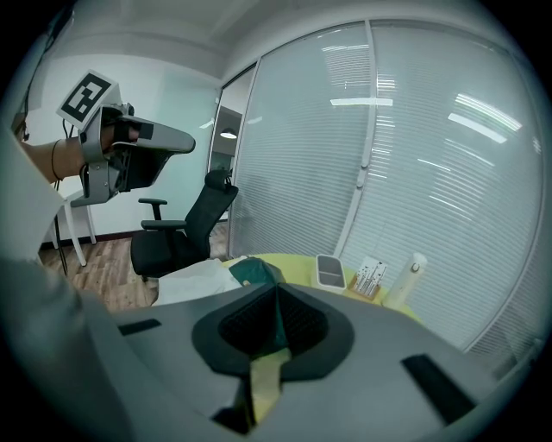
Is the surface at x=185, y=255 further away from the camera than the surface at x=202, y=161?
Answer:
No
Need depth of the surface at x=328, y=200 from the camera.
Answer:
Approximately 652 mm
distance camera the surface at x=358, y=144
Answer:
Approximately 510 mm
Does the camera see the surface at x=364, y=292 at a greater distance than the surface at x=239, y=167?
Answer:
No
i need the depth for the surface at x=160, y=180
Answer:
Approximately 1257 mm
